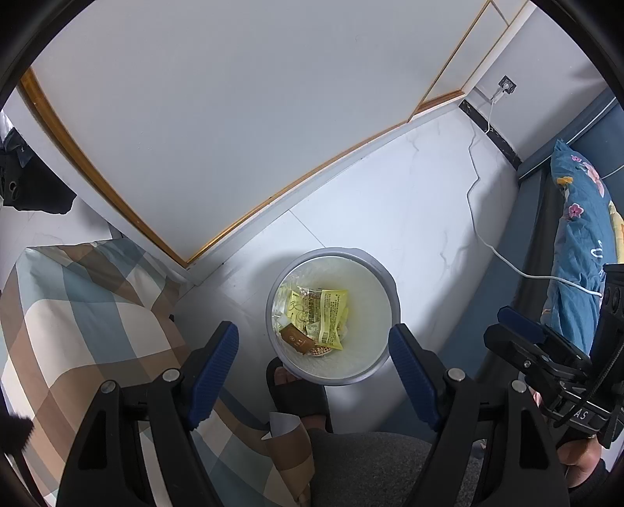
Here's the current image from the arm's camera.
I'd like to know the distance between point [430, 391] and point [215, 92]. (Unit: meters) Return JSON.
Answer: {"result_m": 0.265}
Any black slipper in view? Return JSON.
Answer: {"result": true}
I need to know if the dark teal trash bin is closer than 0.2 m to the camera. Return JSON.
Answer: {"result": null}
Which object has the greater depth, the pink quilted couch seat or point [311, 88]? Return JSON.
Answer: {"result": null}
Which one is deeper in the image, point [192, 174] or the round grey trash bin? Return JSON.
Answer: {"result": "round grey trash bin"}
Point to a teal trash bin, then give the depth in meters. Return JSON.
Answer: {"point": null, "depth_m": null}
